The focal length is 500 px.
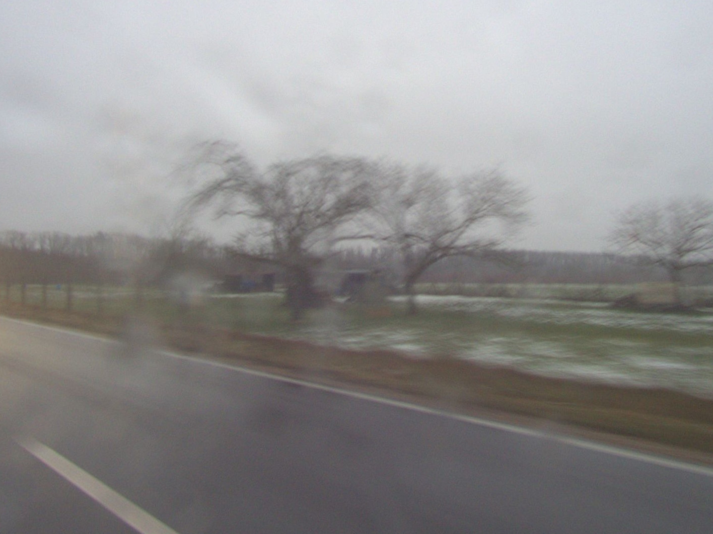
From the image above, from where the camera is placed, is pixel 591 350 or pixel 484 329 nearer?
pixel 591 350

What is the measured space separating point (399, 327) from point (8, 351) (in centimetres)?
1524

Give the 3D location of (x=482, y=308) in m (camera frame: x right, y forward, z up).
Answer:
(9.17, 36.59, -2.92)

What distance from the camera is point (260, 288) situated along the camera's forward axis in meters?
57.9

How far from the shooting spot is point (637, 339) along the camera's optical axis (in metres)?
18.7

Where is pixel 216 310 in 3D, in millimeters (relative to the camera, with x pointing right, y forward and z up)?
(-9281, 33545, -2820)

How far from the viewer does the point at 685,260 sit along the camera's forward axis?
115 ft

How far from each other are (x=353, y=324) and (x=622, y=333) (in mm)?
11369

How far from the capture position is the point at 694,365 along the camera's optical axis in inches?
501

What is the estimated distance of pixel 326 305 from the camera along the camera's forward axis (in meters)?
33.7

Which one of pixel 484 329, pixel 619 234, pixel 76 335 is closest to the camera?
pixel 76 335

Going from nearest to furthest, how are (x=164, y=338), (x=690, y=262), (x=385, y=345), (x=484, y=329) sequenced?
(x=164, y=338) → (x=385, y=345) → (x=484, y=329) → (x=690, y=262)

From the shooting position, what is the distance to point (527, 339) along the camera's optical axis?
18.1 m

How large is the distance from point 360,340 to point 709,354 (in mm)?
10679

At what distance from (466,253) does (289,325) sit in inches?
512

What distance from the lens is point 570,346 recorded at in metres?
16.1

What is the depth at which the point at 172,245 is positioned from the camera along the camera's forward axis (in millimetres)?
76033

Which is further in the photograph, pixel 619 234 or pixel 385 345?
pixel 619 234

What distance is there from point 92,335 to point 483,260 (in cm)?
2278

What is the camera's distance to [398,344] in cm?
1609

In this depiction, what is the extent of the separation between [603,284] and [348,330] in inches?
1245

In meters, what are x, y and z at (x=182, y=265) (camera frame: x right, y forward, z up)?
(-25.90, 75.19, 0.30)

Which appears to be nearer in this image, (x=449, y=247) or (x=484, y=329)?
(x=484, y=329)
